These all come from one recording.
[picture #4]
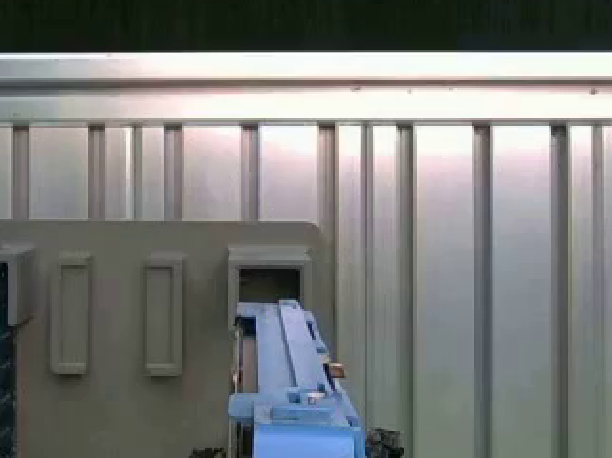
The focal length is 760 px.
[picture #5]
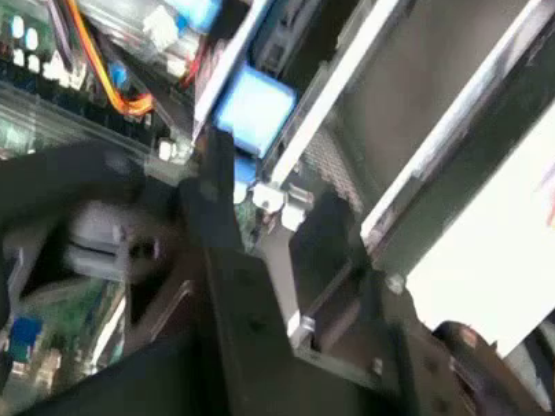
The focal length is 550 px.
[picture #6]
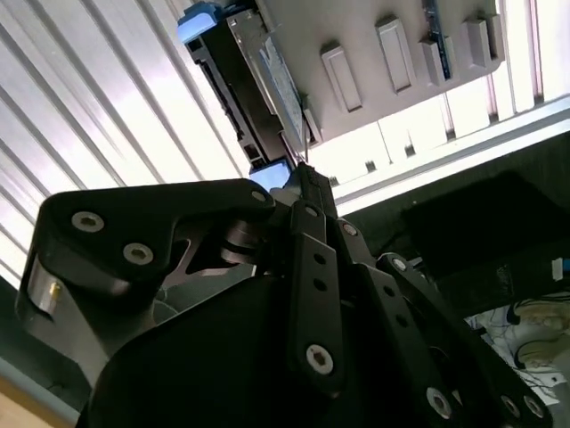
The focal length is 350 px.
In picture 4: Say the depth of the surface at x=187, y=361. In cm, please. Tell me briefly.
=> About 24.7 cm from the camera.
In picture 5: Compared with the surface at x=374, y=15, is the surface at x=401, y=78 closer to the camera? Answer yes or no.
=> no
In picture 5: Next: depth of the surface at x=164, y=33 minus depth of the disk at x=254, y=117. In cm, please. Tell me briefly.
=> Roughly 7.8 cm farther from the camera.
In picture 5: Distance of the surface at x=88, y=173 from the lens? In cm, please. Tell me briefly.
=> That's 9.7 cm.
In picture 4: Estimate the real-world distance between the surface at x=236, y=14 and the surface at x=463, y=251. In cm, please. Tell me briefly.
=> Just about 86.0 cm.
